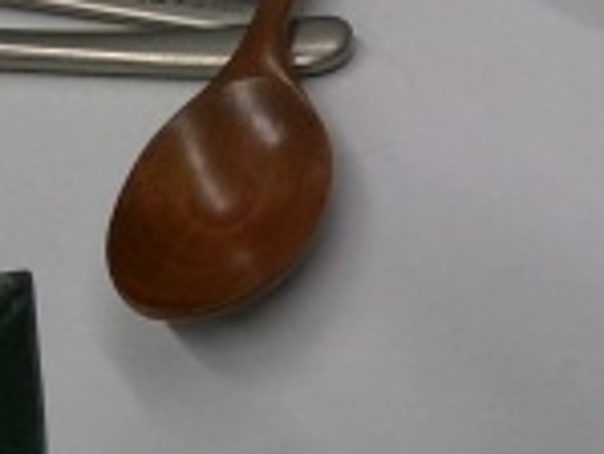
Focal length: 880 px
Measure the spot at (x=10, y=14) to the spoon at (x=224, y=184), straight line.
Estimated: 10.5 centimetres.
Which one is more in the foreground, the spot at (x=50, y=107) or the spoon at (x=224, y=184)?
Going with the spoon at (x=224, y=184).
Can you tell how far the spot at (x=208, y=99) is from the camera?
Estimated at 18.5 centimetres.
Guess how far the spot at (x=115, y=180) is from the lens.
I'd say 19.4 centimetres.
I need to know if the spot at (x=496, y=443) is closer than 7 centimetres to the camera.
No.
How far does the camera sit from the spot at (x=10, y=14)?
24.2 centimetres from the camera.
